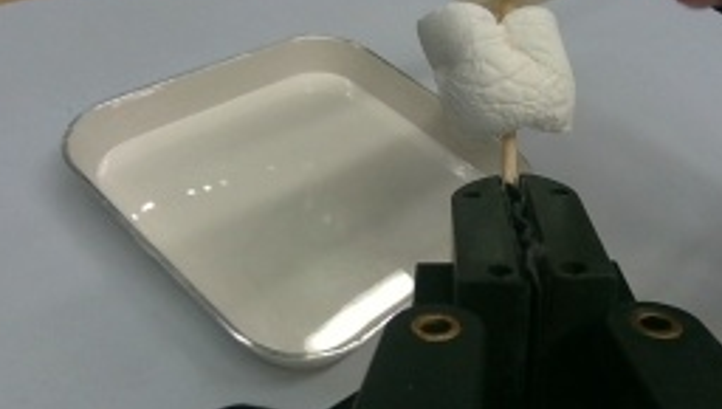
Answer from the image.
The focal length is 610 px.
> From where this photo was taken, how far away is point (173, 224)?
24.8 cm.
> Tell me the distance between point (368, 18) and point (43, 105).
18.3 cm.
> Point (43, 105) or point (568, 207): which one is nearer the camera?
Point (568, 207).
